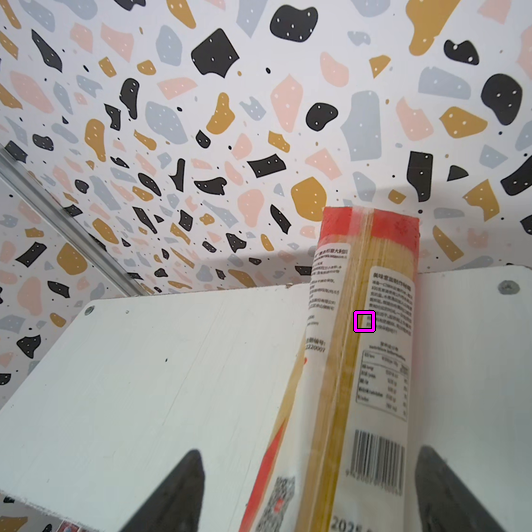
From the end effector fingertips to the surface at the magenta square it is 0.112 m.
